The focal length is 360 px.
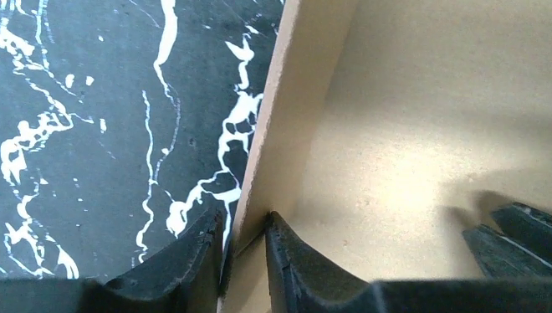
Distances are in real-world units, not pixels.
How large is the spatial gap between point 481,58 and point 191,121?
127 mm

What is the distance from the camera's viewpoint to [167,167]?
18.9 centimetres

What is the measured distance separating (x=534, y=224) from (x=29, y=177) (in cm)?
25.3

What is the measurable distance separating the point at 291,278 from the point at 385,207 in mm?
98

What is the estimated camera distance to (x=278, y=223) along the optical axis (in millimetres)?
127

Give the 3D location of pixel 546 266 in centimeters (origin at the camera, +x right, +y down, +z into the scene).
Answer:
(9.6, 3.9, 13.2)

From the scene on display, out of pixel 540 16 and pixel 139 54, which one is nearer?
pixel 540 16

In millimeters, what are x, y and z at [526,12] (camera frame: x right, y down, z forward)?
(90, -52, 139)

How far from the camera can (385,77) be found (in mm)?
152

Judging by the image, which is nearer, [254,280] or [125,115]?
[254,280]

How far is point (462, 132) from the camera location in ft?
0.51

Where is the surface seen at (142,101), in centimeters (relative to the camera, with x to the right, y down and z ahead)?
(-6.8, -2.8, 18.1)

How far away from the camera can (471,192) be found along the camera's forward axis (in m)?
0.16

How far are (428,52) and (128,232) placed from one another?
178 mm

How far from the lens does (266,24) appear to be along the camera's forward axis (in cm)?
16.4

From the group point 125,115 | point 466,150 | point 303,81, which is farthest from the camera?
point 125,115

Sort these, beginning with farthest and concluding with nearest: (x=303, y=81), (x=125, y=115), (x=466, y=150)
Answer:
(x=125, y=115) > (x=466, y=150) > (x=303, y=81)

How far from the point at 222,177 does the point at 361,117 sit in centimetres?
7.5

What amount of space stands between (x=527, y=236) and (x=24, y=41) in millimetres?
249

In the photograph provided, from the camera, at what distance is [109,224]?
0.20 m

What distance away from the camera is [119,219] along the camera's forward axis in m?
0.20

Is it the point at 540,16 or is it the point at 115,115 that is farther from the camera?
the point at 115,115

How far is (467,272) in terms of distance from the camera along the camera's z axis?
0.17m
